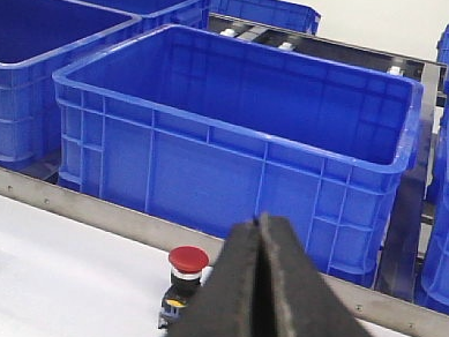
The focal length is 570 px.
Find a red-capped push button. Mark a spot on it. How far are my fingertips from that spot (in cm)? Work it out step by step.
Where the fingertips would meet: at (263, 264), depth ≈ 11.7 cm
Red-capped push button: at (187, 259), depth ≈ 54.3 cm
Ahead = object depth - fingertip depth = 54.3 - 11.7 = 42.6 cm
Right of the fingertips ≈ -6.2 cm
Down from the fingertips ≈ 11.2 cm
Distance = √(ahead² + right² + down²) = √(42.6² + (-6.2)² + 11.2²) = 44.5 cm
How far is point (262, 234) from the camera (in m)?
0.104
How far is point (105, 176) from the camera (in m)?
0.709
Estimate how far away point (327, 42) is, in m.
1.616
